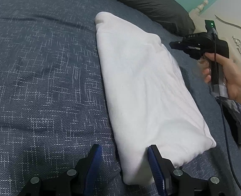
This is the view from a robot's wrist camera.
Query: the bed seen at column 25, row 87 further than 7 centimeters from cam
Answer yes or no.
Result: Yes
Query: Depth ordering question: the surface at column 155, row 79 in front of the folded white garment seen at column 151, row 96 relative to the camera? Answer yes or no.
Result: No
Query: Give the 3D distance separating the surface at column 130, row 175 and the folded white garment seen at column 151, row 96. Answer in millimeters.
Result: Approximately 108 millimeters
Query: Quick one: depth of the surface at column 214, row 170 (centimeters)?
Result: Approximately 20.9 centimeters
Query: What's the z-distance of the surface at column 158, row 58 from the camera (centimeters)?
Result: Approximately 25.4 centimeters
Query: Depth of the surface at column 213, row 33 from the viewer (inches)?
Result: Approximately 8.3 inches
